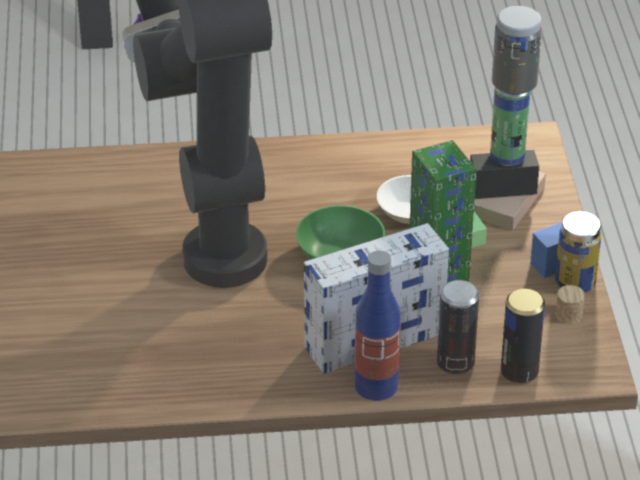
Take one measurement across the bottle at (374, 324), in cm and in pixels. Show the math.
Real size ~ 5.9 cm
Edge pixels: (355, 324), (399, 326)
Size in pixels = sqrt((399 - 355)**2 + (326 - 324)**2) = 44 px
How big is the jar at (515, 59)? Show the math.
Real size ~ 12.8 cm
Edge pixels: (514, 94), (519, 6)
Size in pixels = sqrt((519 - 514)**2 + (94 - 6)**2) = 88 px
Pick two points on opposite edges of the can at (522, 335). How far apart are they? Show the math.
Real size ~ 5.3 cm
Edge pixels: (503, 334), (541, 337)
Size in pixels = sqrt((541 - 503)**2 + (337 - 334)**2) = 38 px
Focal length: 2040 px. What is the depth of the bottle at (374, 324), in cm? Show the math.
Depth = focal length * real size / size in pixels = 2040 * 5.9 / 44 = 273.5 cm
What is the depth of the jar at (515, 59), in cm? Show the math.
Depth = focal length * real size / size in pixels = 2040 * 12.8 / 88 = 296.7 cm
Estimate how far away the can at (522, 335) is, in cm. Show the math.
Depth = focal length * real size / size in pixels = 2040 * 5.3 / 38 = 284.5 cm
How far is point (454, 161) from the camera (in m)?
2.849
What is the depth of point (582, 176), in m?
4.647
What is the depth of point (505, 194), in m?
3.076
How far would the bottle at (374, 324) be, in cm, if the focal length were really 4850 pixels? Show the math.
Depth = focal length * real size / size in pixels = 4850 * 5.9 / 44 = 650.3 cm
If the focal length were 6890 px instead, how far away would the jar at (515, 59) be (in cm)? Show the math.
Depth = focal length * real size / size in pixels = 6890 * 12.8 / 88 = 1002.2 cm
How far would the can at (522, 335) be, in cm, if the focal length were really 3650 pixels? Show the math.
Depth = focal length * real size / size in pixels = 3650 * 5.3 / 38 = 509.1 cm
